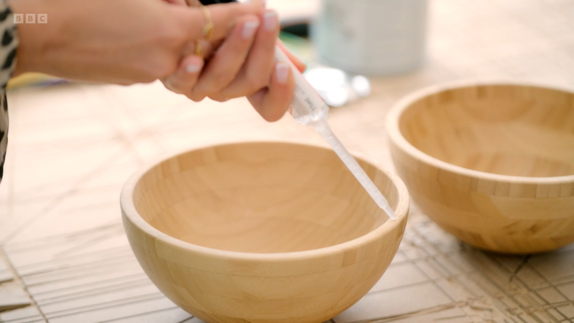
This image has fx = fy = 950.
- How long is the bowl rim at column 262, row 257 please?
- 0.159 m.
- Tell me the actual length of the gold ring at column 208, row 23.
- 0.019 m.
